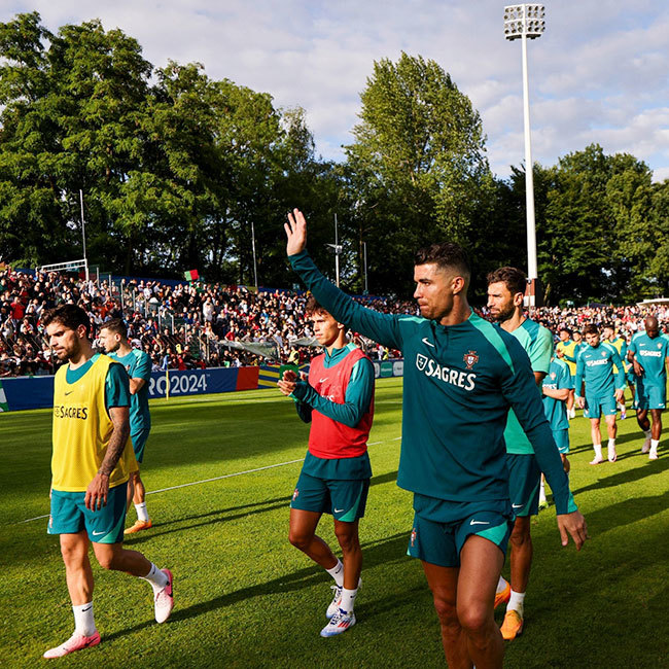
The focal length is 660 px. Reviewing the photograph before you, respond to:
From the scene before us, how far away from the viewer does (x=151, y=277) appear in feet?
162

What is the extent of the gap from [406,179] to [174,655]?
55809 mm

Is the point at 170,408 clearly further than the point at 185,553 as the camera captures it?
Yes

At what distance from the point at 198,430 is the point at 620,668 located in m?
12.6

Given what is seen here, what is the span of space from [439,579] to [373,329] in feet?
4.05

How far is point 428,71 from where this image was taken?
58312 millimetres

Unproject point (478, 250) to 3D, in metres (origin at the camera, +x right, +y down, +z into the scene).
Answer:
(13.33, -7.79, 61.12)

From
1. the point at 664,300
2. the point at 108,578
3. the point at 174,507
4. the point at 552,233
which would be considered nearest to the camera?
the point at 108,578

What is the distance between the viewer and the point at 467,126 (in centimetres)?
5731

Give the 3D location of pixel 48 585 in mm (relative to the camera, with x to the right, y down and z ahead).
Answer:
(-2388, 2095, 5504)

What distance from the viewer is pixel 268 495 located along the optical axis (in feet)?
28.6

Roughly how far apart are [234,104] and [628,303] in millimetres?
42449

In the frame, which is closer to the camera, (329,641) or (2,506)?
(329,641)

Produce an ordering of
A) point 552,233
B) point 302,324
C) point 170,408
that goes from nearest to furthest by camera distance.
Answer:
point 170,408 → point 302,324 → point 552,233

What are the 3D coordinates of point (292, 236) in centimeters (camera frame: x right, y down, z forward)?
(-20, -48, 321)

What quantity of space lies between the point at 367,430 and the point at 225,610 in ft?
5.63

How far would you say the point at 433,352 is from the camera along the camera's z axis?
3143 millimetres

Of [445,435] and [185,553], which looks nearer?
[445,435]

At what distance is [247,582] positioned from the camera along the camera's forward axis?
17.8 feet

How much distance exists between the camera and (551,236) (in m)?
65.3

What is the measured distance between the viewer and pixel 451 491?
119 inches

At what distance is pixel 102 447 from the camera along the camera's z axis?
4281 mm

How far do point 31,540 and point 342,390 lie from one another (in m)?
4.32
